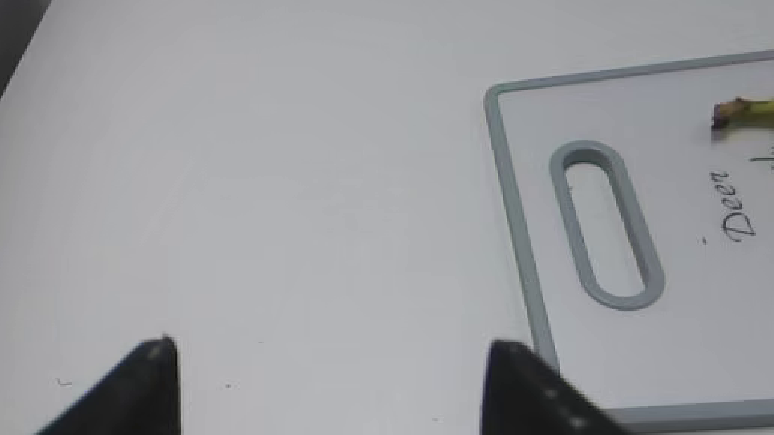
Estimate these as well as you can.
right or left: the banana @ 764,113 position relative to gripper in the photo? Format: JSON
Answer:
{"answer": "right"}
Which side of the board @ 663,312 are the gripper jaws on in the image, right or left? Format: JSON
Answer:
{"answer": "left"}
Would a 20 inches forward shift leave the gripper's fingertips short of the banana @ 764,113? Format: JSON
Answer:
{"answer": false}
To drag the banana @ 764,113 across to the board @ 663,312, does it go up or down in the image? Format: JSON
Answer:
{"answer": "down"}
